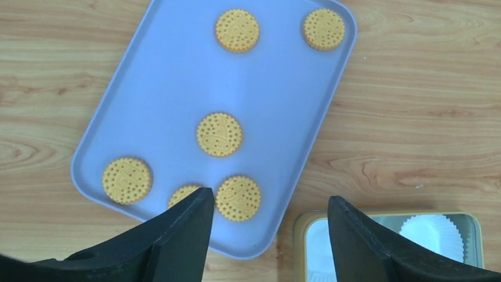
- To get closer to the white paper cup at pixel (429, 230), which way should the gripper slide sideways in the camera's view, left or right?
- Right.
- Which direction, right or left, is a sideways-moving arm going if it passes over the white paper cup before the cookie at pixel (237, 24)?
- Left.
- Turn the image a quarter turn anticlockwise: which of the cookie or the white paper cup is then nearer the left-hand edge?
- The cookie.
- Would you disagree or agree that, from the camera's view, the cookie is not on the gripper's left?
- Disagree.
